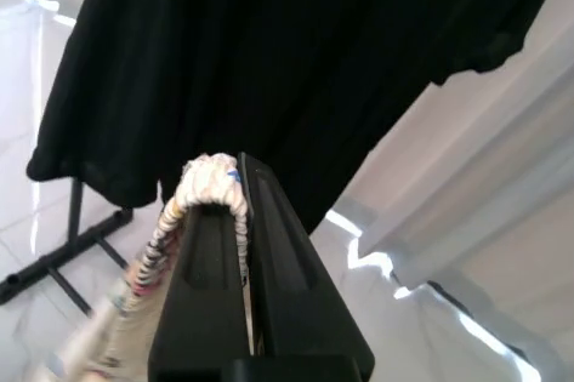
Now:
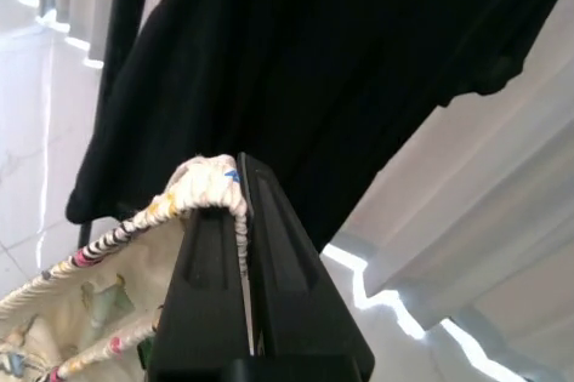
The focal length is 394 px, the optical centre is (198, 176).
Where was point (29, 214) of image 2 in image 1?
[19, 197]
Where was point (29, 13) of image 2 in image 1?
out of view
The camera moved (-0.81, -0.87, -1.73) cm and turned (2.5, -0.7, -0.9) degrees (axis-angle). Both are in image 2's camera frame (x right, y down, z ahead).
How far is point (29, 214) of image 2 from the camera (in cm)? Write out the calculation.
Same point in image 1: (19, 197)
Lens distortion: small
Corrected for the turn = (19, 197) rotated by (-2.5, 0.7, 0.9) degrees = (24, 211)
Disparity in x = 24 - 29 = -5 px, too small to triangulate
Depth ~ 106.4 cm
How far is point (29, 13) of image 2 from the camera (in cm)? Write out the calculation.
Same point in image 1: out of view, so can't triangulate
Depth ~ 175.0 cm
